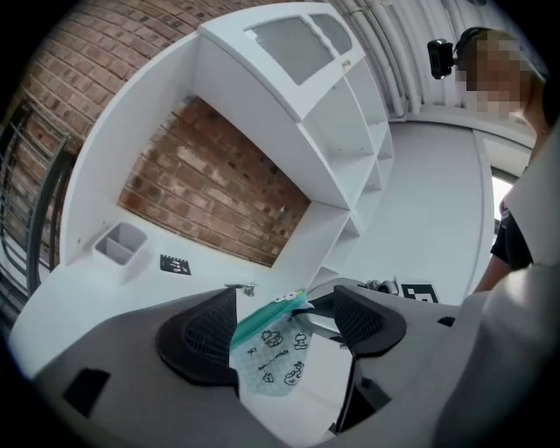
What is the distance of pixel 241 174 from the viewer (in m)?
0.524

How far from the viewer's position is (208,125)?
1.260 feet

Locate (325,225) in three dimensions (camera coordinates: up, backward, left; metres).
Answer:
(-0.013, -0.575, -0.188)

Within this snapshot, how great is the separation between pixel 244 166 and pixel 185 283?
1.560ft

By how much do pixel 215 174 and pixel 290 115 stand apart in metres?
0.358

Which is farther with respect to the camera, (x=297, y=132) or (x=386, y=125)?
(x=386, y=125)

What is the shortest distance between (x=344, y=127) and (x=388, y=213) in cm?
58.7

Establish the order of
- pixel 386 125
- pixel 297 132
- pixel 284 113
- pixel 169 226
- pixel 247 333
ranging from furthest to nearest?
pixel 386 125, pixel 169 226, pixel 297 132, pixel 284 113, pixel 247 333

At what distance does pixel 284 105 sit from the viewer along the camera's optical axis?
223mm

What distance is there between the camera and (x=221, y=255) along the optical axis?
49.7 centimetres

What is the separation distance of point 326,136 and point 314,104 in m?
0.431

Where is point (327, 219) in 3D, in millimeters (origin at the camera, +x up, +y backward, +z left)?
(14, -579, -202)

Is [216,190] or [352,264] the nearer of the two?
[216,190]

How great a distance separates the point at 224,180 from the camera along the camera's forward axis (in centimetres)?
49.1

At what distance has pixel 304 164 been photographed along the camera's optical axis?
41.1cm

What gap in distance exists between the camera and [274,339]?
0.122 m

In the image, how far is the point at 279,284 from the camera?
585 mm
